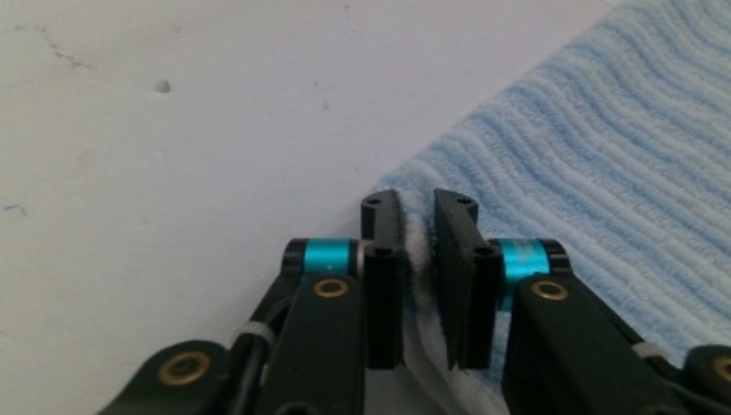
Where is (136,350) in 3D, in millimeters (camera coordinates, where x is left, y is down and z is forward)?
(55, 35, 99)

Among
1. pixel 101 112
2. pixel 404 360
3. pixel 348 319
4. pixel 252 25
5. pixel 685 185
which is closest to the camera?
pixel 348 319

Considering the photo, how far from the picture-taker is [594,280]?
0.303 ft

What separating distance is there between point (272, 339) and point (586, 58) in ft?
0.45

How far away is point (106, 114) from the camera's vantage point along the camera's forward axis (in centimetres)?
13.9

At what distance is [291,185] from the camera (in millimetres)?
127

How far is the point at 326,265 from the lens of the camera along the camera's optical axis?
0.08 meters

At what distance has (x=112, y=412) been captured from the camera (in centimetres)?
4.9

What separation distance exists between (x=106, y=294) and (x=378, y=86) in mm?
109

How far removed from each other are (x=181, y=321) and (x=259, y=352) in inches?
1.99

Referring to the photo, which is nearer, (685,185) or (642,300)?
(642,300)

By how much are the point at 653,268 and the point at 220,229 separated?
11.4 centimetres

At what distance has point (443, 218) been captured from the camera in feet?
0.29

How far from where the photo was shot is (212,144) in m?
0.13

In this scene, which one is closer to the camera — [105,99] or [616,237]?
[616,237]

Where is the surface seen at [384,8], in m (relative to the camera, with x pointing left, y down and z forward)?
(-0.008, -0.089, 0.179)

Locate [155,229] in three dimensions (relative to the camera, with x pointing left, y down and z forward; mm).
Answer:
(60, 6, 116)

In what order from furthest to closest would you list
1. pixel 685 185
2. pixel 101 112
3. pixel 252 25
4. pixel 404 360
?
1. pixel 252 25
2. pixel 101 112
3. pixel 685 185
4. pixel 404 360

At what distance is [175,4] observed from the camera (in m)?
0.17

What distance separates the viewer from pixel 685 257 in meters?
0.10

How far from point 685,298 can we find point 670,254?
0.01m

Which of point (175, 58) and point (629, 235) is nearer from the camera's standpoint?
point (629, 235)

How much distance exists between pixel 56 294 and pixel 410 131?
0.11 metres
